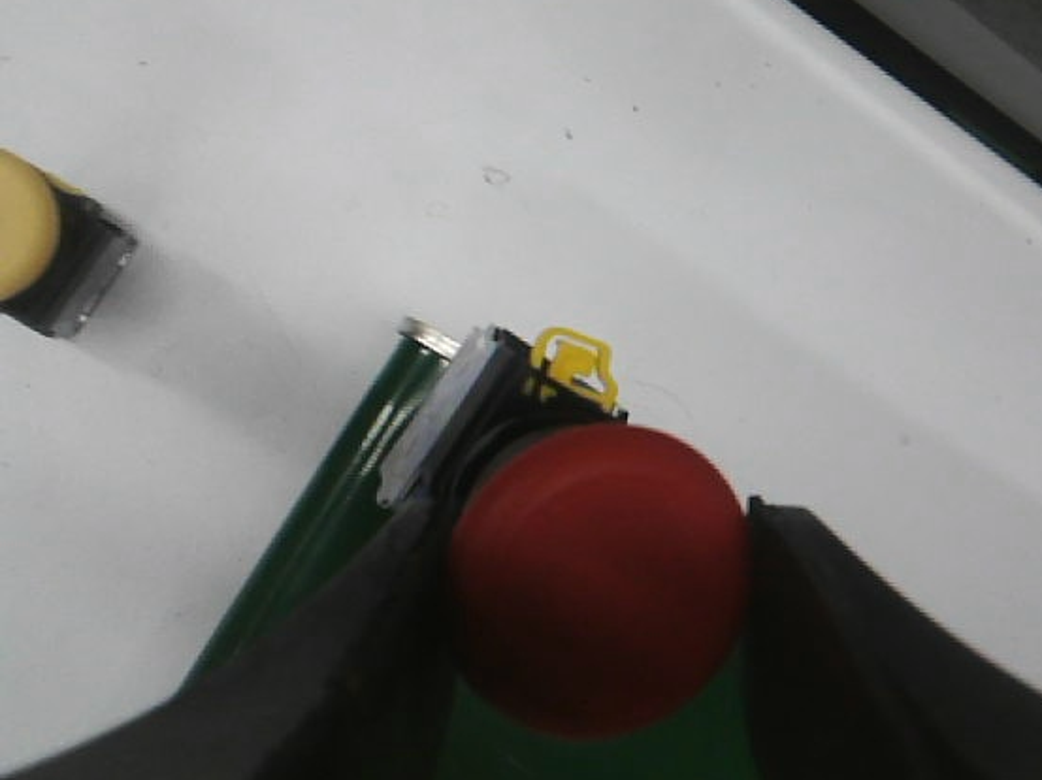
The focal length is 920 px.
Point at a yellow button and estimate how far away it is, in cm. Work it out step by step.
Position in the image: (27, 198)
Opposite edges: (30, 166), (30, 287)
Span in the image = 287 - 166 = 121 px
True span ≈ 2.8 cm
Depth = focal length · true span / span in the image = 920 · 2.8 / 121 = 21.3 cm
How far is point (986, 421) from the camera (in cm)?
35.4
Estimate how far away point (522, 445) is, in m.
0.154
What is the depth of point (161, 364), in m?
0.287
